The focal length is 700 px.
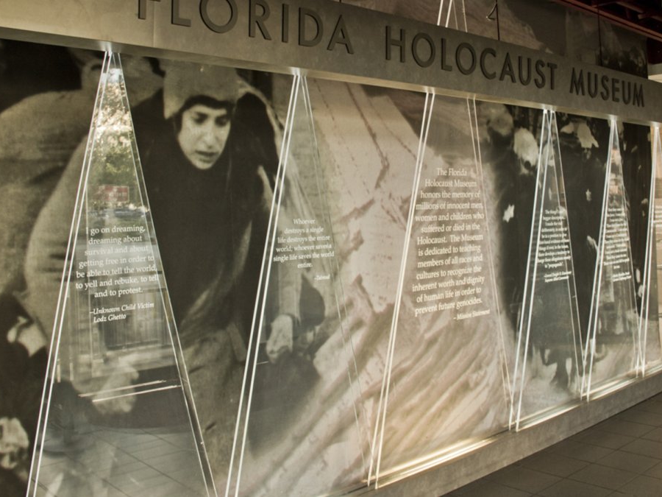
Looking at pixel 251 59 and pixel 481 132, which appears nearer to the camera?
pixel 251 59

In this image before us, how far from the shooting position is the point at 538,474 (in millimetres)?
3901

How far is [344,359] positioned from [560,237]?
2.15m

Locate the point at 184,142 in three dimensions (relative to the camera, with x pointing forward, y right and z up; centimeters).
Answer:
(276, -57, 41)

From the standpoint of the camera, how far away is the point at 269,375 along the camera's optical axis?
3016 mm

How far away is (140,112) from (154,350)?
0.89 m

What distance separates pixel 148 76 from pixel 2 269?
0.87 meters

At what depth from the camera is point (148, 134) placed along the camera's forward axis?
8.73ft

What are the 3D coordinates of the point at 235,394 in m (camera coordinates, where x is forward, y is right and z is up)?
(2.91, -0.39, -0.60)

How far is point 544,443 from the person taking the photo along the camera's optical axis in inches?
172

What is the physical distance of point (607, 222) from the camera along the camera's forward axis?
17.2 feet

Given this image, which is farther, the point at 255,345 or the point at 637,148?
the point at 637,148

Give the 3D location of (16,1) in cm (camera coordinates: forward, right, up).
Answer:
(210, -91, 72)

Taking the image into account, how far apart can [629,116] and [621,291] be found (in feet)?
4.68

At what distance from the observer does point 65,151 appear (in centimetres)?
245

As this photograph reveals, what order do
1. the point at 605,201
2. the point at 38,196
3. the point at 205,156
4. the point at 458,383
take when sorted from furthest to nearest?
the point at 605,201, the point at 458,383, the point at 205,156, the point at 38,196

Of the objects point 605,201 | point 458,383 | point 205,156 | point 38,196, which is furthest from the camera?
point 605,201

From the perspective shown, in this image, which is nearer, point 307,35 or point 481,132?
point 307,35

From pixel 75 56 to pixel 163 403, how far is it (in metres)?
1.29

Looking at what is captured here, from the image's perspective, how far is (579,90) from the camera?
169 inches

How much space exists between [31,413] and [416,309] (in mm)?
1974

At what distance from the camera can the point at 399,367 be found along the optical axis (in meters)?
3.63

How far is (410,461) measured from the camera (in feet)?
12.1
